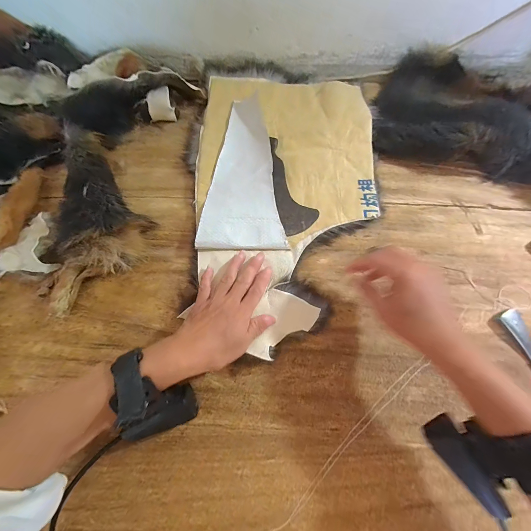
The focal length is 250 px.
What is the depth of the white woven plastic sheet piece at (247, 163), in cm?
39.3
